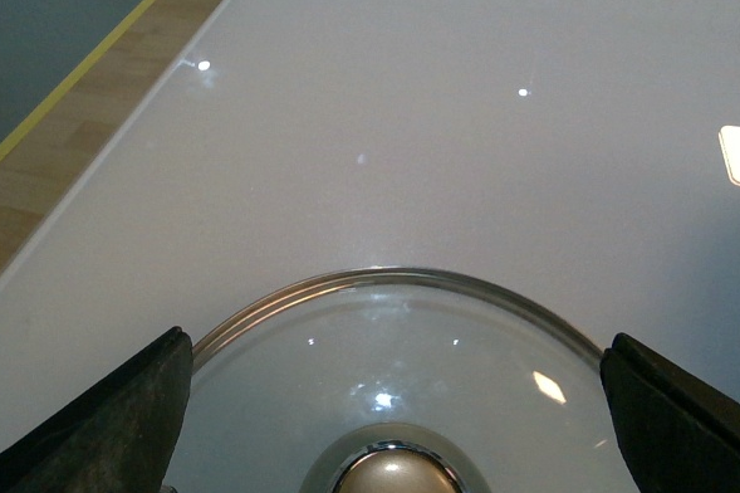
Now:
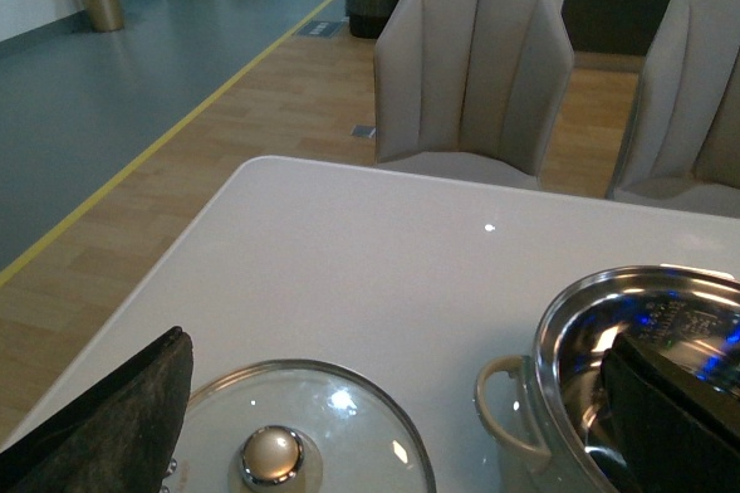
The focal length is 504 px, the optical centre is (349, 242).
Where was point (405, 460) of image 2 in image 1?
hidden
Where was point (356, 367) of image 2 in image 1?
[492, 272]
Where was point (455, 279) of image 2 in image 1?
[631, 116]
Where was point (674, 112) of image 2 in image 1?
out of view
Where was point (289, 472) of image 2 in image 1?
out of view
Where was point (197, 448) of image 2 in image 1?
[217, 438]
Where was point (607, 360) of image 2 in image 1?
on the gripper
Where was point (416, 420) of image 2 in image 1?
hidden
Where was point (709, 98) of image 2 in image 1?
out of view
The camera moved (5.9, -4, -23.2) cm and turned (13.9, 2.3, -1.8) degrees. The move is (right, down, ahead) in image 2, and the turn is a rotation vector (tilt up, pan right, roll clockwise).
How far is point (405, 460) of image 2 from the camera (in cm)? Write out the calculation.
Match in image 1: hidden, so can't triangulate
Depth: about 41.5 cm
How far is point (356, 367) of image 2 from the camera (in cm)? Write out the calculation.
Match in image 1: (492, 272)
Lens distortion: small
With the camera's turn undone = (492, 272) rotated by (-13.9, -2.3, 1.8) degrees = (473, 402)
Parallax in x = 473 - 356 = 117 px
Pixels from centre = 473 - 349 = 124 px
Depth = (focal length * move right - pixels from centre * move ahead) / parallax = (504 * 5.9 - 124 * (-23.2)) / 117 = (2973.6 - (-2876.8)) / 117 = 5850.4 / 117 = 50.0 cm
